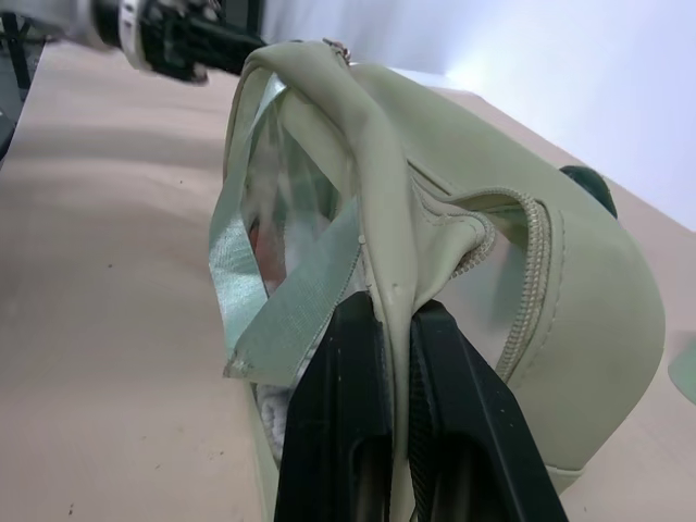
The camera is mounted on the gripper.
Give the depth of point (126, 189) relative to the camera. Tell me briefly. Point (126, 189) appears at a camera distance of 349mm.
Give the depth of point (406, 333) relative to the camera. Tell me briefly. Point (406, 333) appears at a camera distance of 76mm.
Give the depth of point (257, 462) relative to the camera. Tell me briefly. Point (257, 462) appears at a camera distance of 204mm.
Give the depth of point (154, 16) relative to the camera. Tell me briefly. Point (154, 16) appears at a camera distance of 297mm.
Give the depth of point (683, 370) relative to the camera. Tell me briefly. Point (683, 370) appears at a camera distance of 301mm.
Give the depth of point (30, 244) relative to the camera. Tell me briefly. Point (30, 244) appears at a camera distance of 279mm.
